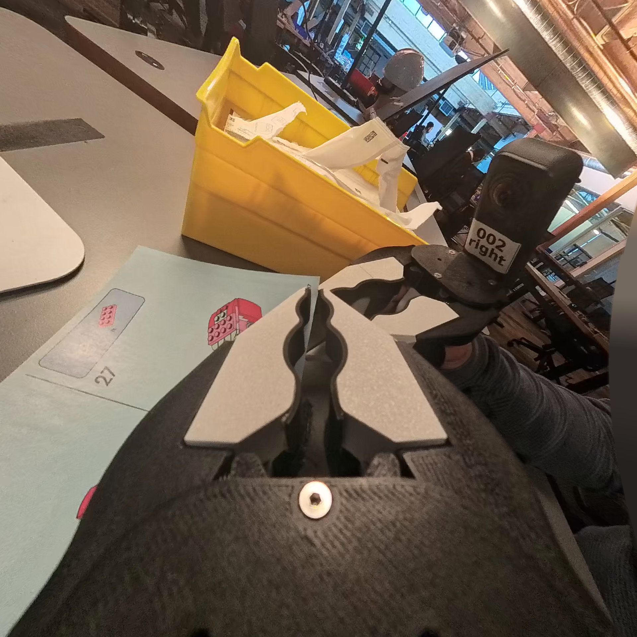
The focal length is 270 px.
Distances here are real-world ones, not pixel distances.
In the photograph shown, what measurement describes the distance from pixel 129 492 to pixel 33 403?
0.10m

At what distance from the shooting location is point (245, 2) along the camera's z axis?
2499 mm

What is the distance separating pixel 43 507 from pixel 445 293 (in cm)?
22.6

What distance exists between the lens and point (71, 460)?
0.350 ft

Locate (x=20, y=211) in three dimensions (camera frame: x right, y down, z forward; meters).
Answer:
(-0.171, -0.061, 0.153)

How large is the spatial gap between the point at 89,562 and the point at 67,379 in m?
0.11

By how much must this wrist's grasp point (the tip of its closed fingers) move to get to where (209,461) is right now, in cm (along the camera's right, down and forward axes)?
(-2.5, 4.7, -9.2)

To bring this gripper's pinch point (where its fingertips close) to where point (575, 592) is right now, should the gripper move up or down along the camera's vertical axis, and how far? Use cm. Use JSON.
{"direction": "down", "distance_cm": 5.9}

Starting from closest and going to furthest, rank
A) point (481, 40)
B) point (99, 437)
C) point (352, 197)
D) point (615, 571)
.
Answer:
point (99, 437)
point (352, 197)
point (615, 571)
point (481, 40)

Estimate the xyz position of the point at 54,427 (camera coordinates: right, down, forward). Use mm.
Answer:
(-108, 45, 110)

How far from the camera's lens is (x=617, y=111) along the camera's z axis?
13.749 feet

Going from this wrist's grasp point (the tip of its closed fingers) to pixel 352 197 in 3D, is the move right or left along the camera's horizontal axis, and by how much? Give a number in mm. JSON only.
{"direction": "right", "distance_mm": 25}

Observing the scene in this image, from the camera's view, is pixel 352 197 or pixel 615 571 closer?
pixel 352 197

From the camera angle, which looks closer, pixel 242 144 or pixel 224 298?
pixel 242 144

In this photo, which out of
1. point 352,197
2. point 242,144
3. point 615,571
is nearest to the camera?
point 242,144

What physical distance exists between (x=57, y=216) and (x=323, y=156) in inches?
9.09

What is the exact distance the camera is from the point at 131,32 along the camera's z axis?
1.329 feet

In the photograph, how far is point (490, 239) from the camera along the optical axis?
0.19 meters

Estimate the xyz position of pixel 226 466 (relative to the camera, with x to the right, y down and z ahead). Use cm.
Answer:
(-2.1, 3.3, 6.0)

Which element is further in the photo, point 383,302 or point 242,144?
point 383,302

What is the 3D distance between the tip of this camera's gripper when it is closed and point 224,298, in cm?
8.7

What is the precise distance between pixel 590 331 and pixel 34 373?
270.3 centimetres

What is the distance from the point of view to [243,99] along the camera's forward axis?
298 millimetres

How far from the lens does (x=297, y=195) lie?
0.19 metres

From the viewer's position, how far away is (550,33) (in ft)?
12.59

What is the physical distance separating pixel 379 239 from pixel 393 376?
0.584ft

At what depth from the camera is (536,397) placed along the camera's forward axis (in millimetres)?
256
